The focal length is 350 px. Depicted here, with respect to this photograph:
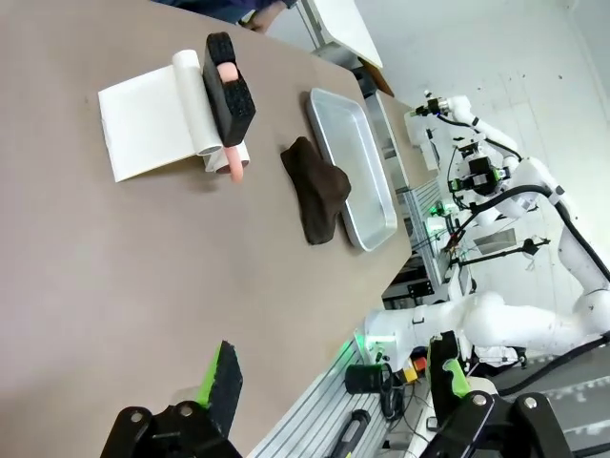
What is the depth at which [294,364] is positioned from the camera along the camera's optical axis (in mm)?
466

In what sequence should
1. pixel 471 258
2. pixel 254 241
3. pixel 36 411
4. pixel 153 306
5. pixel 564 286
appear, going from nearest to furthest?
pixel 36 411, pixel 153 306, pixel 254 241, pixel 471 258, pixel 564 286

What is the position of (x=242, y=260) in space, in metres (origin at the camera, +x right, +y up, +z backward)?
(-0.079, -0.033, -0.431)

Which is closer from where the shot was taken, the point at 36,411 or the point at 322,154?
the point at 36,411

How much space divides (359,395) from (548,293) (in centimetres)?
332.3

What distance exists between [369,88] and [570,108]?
86.10 inches

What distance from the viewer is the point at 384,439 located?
3.122 feet

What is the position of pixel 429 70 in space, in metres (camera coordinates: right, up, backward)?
(1.350, 1.778, -3.307)

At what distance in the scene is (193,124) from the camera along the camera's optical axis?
302 millimetres

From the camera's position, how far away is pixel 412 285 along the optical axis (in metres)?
2.057

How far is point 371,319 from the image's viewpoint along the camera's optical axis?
0.955 metres

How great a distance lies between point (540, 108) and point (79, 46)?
379.0cm

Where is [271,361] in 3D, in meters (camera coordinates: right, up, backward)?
(-0.044, -0.165, -0.428)

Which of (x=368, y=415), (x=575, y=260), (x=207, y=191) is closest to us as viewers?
(x=207, y=191)

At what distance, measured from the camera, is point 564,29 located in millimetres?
2340

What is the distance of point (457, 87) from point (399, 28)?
2.906 ft

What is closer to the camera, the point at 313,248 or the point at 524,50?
the point at 313,248

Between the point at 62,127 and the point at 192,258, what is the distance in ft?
0.640

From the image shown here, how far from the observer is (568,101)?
2580mm

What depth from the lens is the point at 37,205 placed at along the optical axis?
230mm

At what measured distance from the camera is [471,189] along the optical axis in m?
0.777

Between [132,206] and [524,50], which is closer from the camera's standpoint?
[132,206]

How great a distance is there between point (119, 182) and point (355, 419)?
77.3cm
